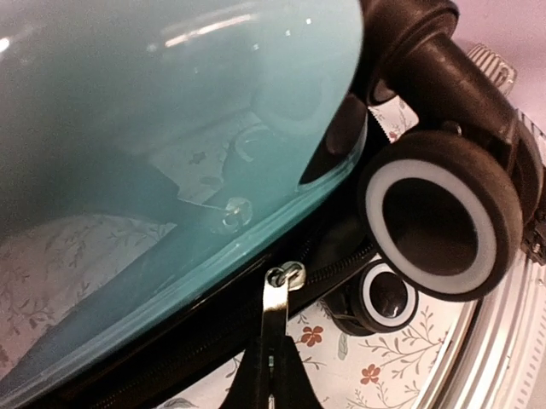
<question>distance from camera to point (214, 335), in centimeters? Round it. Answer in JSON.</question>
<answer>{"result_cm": 10}</answer>
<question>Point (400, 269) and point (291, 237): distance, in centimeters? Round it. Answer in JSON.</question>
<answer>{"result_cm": 4}</answer>
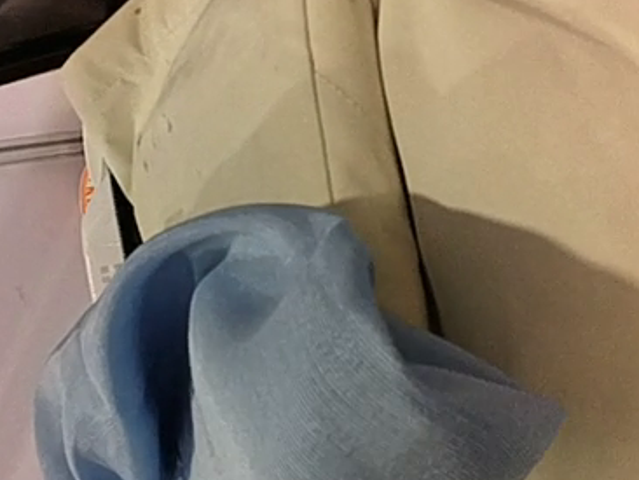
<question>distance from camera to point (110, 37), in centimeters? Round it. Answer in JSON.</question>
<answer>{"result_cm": 27}</answer>
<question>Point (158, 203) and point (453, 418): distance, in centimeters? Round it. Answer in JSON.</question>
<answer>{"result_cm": 20}</answer>
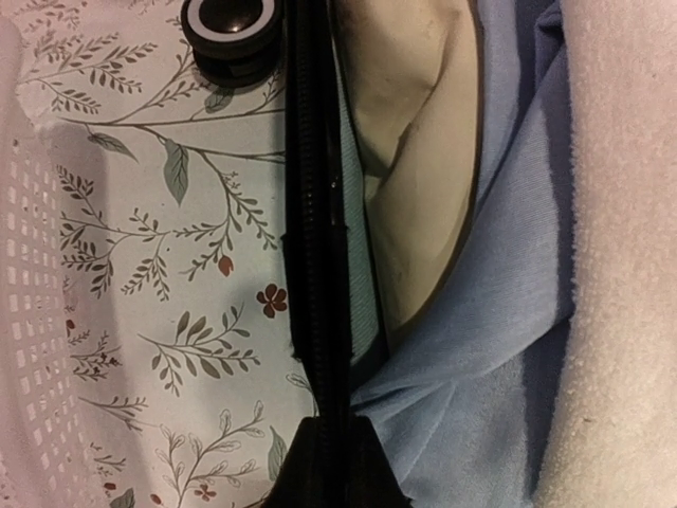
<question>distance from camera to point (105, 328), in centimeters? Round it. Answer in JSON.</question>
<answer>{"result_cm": 17}</answer>
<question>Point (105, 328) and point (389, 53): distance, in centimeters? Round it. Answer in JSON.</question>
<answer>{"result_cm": 19}</answer>
